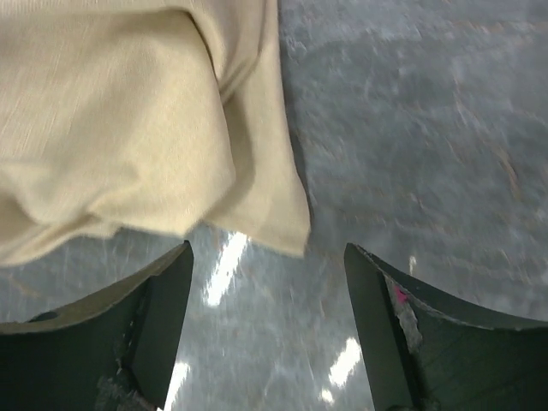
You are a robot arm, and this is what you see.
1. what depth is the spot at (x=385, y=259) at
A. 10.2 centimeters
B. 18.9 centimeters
B. 18.9 centimeters
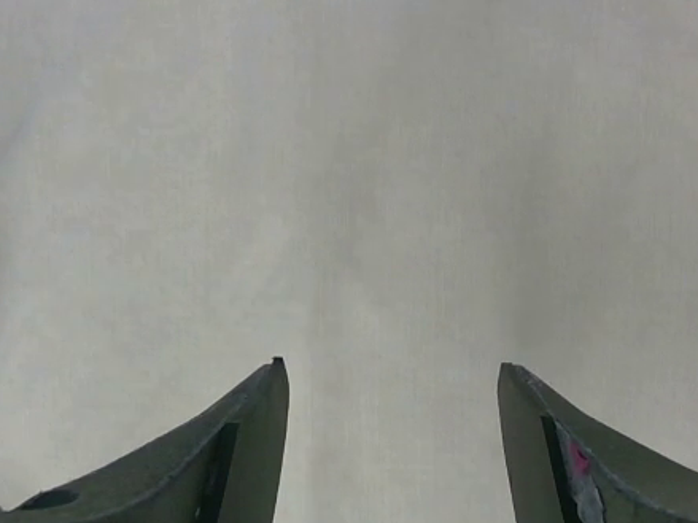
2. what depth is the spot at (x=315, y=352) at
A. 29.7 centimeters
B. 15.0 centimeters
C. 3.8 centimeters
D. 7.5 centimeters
A. 29.7 centimeters
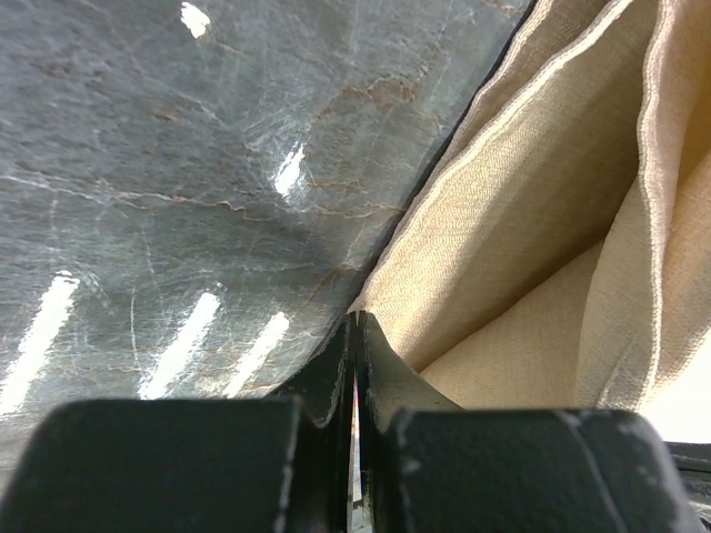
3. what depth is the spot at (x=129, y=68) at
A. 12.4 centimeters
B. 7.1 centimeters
B. 7.1 centimeters
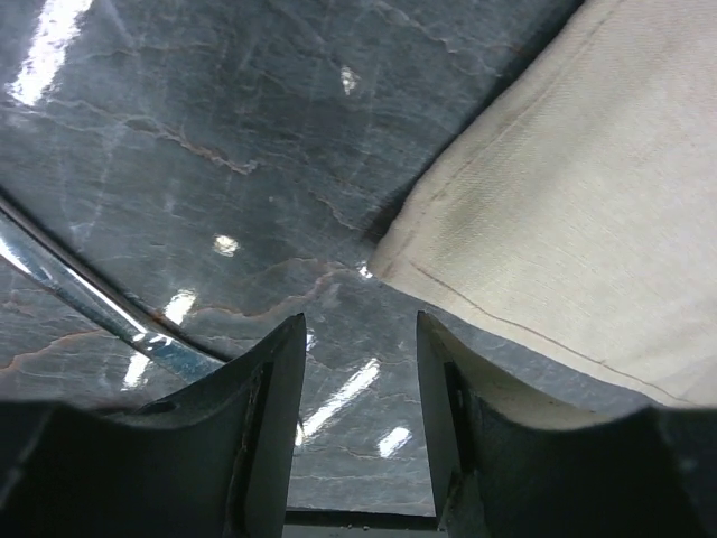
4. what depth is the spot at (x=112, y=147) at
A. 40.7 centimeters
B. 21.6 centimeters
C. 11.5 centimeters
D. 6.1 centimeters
C. 11.5 centimeters
